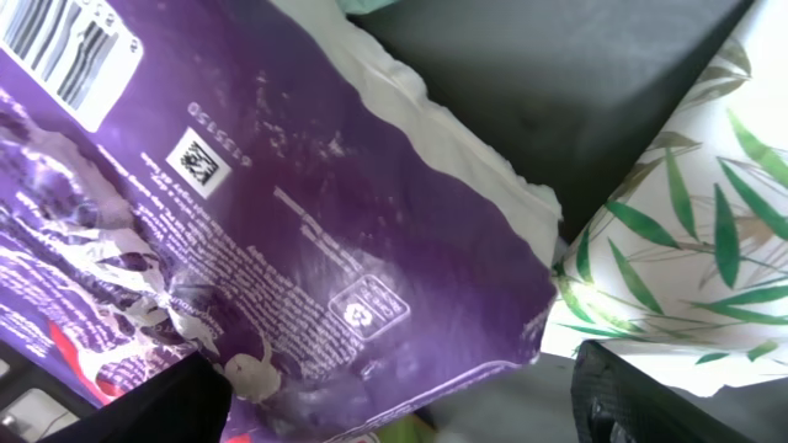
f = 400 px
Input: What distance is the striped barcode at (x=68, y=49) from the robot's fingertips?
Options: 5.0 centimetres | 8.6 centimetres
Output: 8.6 centimetres
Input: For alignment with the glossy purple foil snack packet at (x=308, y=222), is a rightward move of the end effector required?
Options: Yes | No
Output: No
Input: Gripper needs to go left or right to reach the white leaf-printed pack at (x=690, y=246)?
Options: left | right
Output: right
